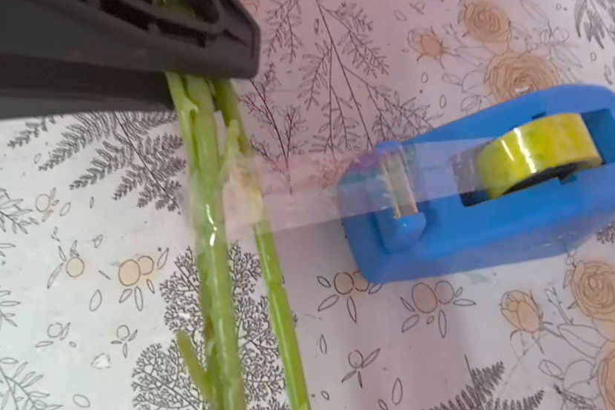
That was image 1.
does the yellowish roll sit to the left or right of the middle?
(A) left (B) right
B
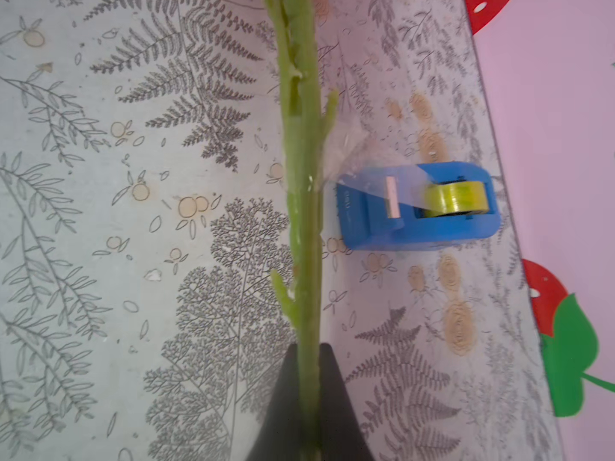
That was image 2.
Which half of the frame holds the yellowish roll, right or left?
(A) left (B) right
B
